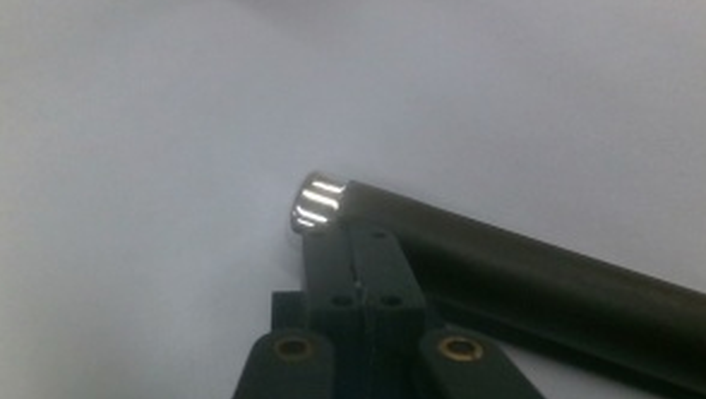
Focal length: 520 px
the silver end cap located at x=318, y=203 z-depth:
10.4 cm
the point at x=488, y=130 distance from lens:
14.1 cm
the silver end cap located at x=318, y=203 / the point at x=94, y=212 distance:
6.9 cm
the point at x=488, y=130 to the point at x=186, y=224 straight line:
8.2 cm
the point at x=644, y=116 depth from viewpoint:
14.1 cm
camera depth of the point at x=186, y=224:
13.1 cm
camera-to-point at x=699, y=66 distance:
14.7 cm
